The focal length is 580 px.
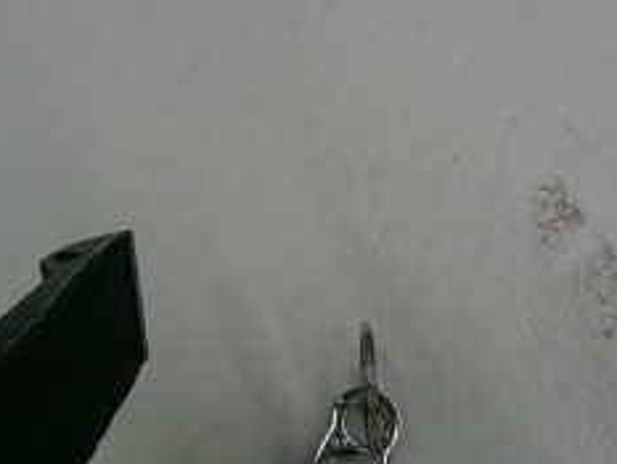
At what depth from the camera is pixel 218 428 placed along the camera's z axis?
0.485 feet

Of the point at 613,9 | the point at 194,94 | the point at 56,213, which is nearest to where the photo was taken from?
the point at 56,213

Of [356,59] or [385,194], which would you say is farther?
[356,59]

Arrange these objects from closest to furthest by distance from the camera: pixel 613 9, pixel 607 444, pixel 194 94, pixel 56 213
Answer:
pixel 607 444 → pixel 56 213 → pixel 194 94 → pixel 613 9

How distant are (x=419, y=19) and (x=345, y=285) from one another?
0.11m

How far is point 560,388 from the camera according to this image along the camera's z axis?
0.504ft

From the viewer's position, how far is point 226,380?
15.3cm

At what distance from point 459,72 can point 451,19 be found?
27 millimetres

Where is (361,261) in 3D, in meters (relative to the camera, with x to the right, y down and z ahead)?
(0.016, 0.009, 0.170)

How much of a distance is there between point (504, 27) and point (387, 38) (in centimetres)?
4.6

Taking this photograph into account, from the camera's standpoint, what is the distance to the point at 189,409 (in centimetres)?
15.0

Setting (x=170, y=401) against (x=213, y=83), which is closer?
(x=170, y=401)

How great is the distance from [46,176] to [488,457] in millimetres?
152

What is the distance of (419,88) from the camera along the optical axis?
202 millimetres

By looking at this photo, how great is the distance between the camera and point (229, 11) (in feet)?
0.71

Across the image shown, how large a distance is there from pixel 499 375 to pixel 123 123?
14.0 cm

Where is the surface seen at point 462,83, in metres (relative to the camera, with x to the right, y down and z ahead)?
(0.055, -0.053, 0.203)

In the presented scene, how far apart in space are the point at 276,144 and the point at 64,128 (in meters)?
0.07

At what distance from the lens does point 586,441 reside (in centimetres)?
14.7

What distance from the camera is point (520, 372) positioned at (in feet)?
0.51

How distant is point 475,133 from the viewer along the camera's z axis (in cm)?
19.3

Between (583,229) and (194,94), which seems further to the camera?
(194,94)

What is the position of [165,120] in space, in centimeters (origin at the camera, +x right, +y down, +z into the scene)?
(-4.7, -3.7, 19.3)
